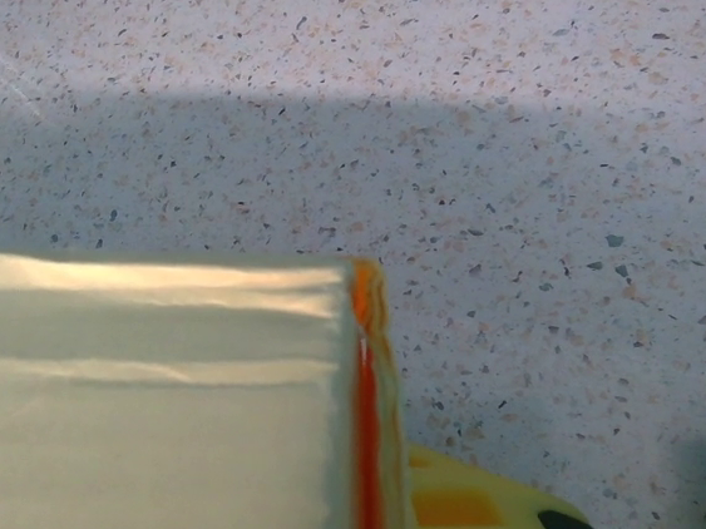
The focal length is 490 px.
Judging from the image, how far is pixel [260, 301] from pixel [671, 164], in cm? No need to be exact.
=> 13 centimetres
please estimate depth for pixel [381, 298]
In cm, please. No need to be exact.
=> 15 centimetres
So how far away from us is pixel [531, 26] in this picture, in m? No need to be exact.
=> 0.17 metres
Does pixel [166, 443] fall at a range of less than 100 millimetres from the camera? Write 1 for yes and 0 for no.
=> 0
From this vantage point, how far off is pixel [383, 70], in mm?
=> 175 millimetres
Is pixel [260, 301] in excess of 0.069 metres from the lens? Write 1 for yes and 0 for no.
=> 1
